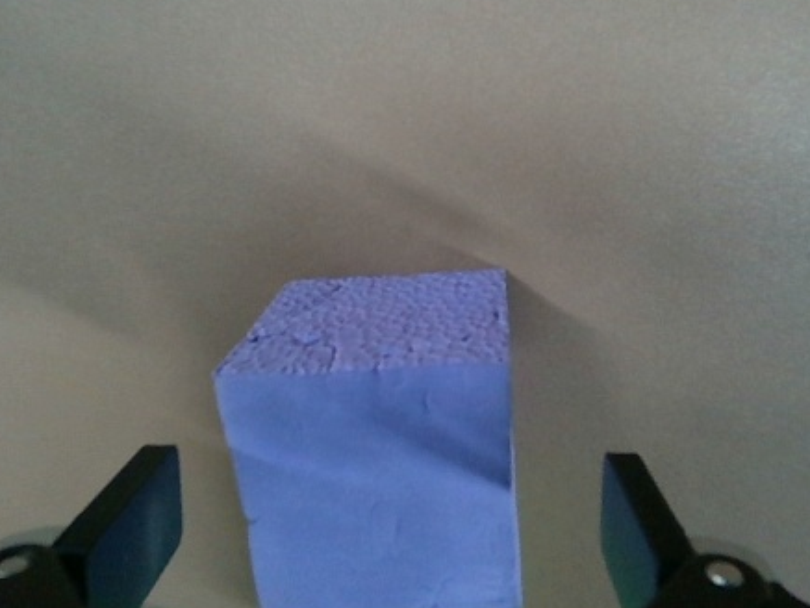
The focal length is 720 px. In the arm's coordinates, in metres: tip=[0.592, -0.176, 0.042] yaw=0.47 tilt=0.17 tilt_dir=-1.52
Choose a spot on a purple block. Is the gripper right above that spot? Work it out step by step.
Purple block: pixel (375, 451)
Spot straight below the gripper: (392, 489)
Offset right in the image: about -0.001 m
Offset up in the image: about 0.017 m
Image right, in the arm's axes = (cos(yaw), sin(yaw)) = (cos(0.47), sin(0.47)) = (0.892, 0.453)
Image up, in the arm's axes = (-sin(yaw), cos(yaw)) = (-0.453, 0.892)
Move = offset right * image right + offset up * image up = -0.001 * (0.892, 0.453) + 0.017 * (-0.453, 0.892) = (-0.009, 0.015) m
Target = tip + move = (0.592, -0.176) + (-0.009, 0.015) = (0.583, -0.161) m
Distance to move = sqrt((-0.009)^2 + 0.015^2) = 0.017 m
Lined up (within 0.02 m)? 0.017 < 0.02, so yes
